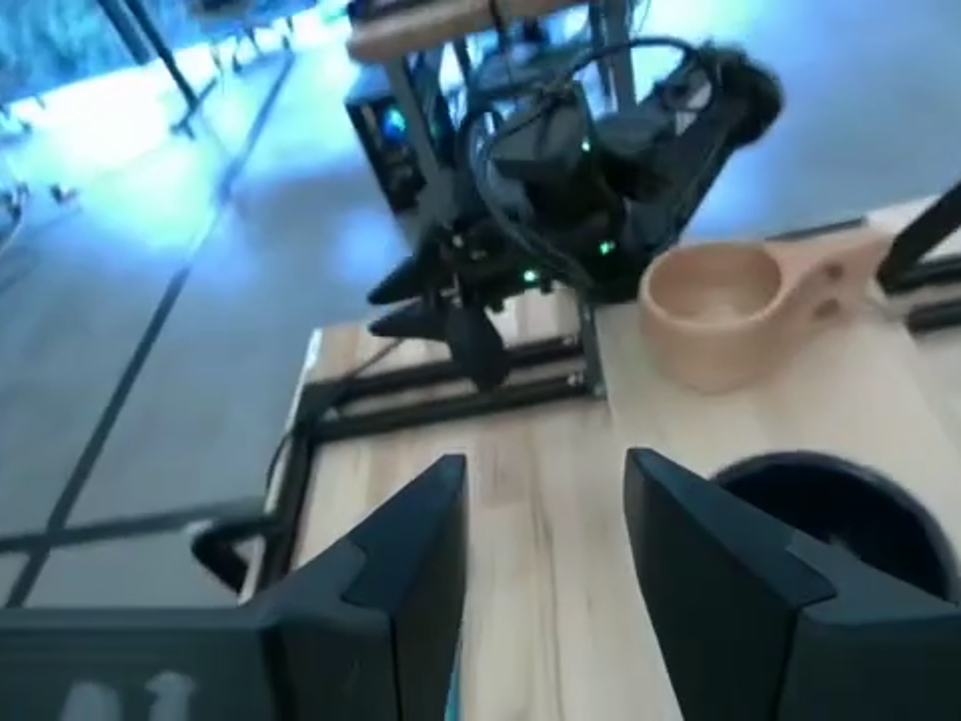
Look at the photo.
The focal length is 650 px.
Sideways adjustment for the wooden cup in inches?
Right: 6.7 inches

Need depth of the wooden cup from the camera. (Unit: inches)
~17.9 inches

